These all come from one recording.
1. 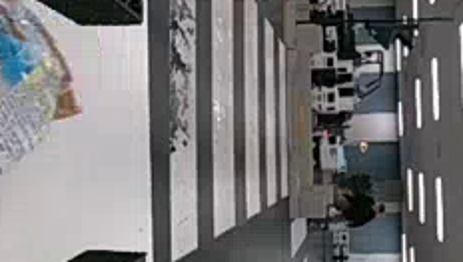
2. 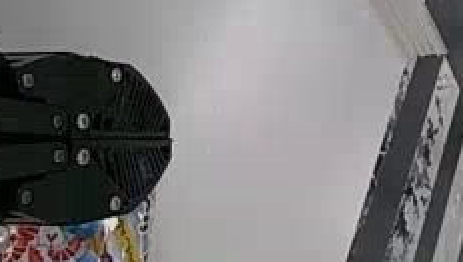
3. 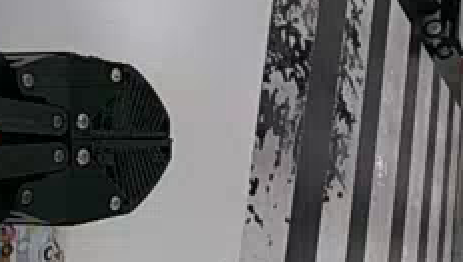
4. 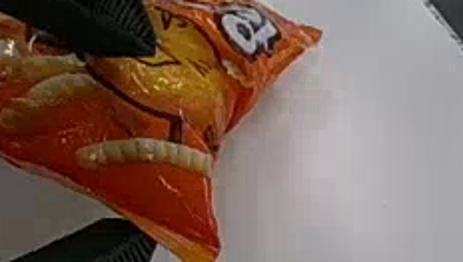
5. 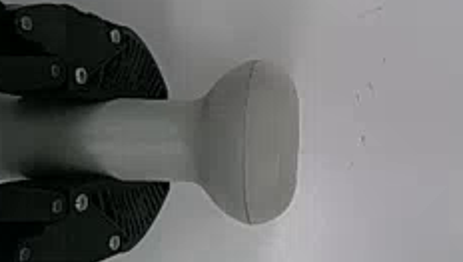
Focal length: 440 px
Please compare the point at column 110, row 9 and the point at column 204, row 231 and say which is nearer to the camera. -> The point at column 110, row 9
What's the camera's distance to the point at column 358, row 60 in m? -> 0.28 metres
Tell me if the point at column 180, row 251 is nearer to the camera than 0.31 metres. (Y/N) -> Y
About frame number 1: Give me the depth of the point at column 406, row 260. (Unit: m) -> 11.45 metres
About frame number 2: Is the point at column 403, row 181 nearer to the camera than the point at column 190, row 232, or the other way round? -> The point at column 190, row 232
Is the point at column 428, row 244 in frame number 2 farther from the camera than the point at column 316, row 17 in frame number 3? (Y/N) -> Y
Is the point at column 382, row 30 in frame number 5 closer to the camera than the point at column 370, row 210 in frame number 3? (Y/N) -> Y
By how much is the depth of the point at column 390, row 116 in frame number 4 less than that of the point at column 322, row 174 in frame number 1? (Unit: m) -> 9.24 metres
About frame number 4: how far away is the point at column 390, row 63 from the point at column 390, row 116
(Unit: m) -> 0.08 metres
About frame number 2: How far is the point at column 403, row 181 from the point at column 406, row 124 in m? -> 0.31 metres
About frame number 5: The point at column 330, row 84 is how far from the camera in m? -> 0.27 metres
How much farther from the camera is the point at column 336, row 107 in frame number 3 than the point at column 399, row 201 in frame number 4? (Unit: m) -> 2.09 metres
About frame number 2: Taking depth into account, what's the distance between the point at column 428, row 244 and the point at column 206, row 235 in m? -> 2.68 metres
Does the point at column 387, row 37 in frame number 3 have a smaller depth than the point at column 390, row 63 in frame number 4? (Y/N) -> N
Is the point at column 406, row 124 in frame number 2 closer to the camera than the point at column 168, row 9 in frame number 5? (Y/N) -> N
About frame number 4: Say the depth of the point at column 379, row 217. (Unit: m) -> 0.27 metres
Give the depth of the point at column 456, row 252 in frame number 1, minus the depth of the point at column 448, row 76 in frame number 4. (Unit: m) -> 6.21 metres
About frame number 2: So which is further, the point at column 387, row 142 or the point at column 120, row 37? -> The point at column 387, row 142
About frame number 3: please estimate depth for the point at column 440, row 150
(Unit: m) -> 4.61 metres
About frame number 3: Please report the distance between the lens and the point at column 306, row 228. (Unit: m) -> 2.14 metres
